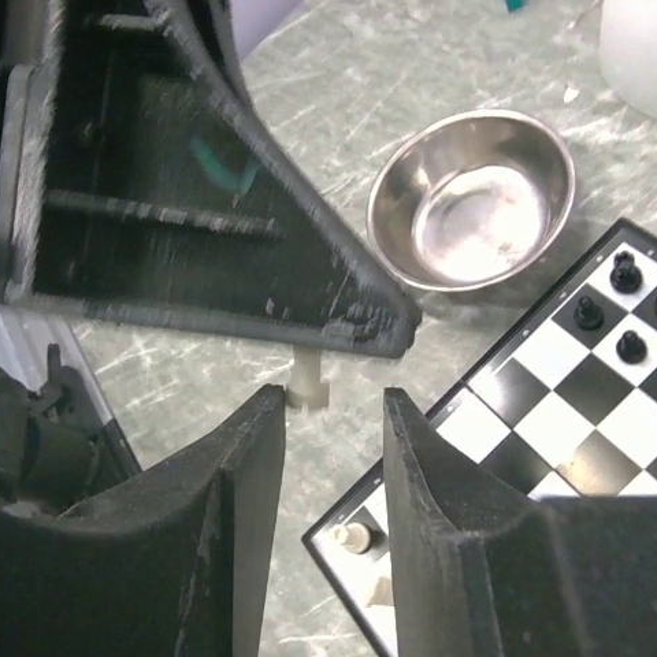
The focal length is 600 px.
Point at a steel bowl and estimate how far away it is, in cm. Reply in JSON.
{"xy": [470, 204], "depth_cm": 42.9}
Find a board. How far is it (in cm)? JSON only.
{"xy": [567, 418], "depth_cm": 33.2}
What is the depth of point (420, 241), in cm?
43.4
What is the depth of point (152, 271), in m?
0.129
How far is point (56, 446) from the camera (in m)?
0.441
